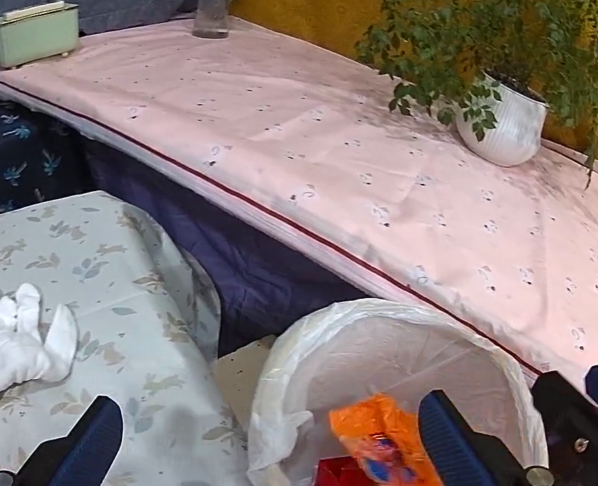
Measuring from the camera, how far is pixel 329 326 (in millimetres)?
321

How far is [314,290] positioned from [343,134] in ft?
0.815

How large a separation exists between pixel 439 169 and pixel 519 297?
0.245 m

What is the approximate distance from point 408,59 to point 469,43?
0.101 metres

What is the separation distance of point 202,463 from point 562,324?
1.195ft

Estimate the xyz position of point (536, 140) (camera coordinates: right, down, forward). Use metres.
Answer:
(0.407, -0.183, 0.596)

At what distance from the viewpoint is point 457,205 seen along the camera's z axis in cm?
48.6

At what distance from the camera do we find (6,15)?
1.837 ft

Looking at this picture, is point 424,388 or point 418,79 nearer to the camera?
point 424,388

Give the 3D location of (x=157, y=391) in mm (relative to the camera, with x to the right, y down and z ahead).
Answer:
(-98, 102, 256)

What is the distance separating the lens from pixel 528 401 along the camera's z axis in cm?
29.3

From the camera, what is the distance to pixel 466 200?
1.650 feet

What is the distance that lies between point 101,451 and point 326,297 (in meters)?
0.565

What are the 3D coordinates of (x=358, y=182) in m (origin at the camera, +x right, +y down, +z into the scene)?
(0.070, -0.071, 0.469)

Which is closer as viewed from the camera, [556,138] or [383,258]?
[383,258]

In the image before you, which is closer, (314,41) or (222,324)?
(222,324)

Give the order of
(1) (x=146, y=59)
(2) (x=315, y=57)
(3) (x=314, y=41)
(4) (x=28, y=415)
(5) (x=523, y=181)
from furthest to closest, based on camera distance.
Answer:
(3) (x=314, y=41) → (2) (x=315, y=57) → (1) (x=146, y=59) → (5) (x=523, y=181) → (4) (x=28, y=415)

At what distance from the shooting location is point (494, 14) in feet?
1.735

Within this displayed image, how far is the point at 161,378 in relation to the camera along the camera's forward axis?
265 millimetres

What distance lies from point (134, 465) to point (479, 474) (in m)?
0.219

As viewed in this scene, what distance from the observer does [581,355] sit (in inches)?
12.72

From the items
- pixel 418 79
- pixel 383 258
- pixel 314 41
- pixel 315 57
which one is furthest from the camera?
pixel 314 41

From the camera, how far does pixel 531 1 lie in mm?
460
